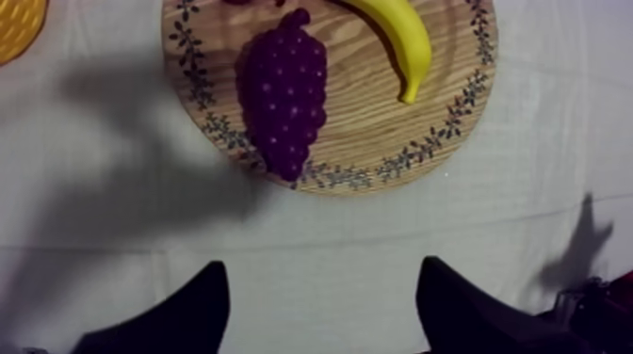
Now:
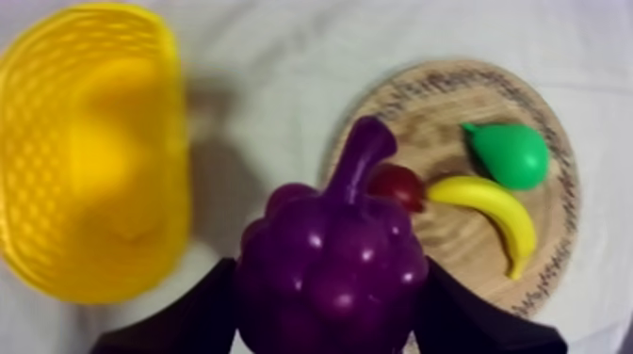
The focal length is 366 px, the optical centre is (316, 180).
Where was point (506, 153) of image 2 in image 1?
out of view
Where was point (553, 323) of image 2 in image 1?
[473, 183]
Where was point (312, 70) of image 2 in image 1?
out of view
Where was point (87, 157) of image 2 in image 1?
out of view
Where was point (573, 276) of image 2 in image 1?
[496, 125]
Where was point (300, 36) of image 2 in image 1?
out of view
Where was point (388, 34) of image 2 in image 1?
out of view
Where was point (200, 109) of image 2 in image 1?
out of view
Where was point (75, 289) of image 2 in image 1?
out of view
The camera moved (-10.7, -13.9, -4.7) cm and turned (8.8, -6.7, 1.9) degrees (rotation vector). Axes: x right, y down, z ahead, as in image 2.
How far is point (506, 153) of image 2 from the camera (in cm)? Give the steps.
Same point in image 1: out of view, so can't triangulate
Estimated depth ≈ 32.8 cm
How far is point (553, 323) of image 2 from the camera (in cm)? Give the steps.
Same point in image 1: (473, 183)
Lens distortion: too large to triangulate
Estimated depth ≈ 37.9 cm
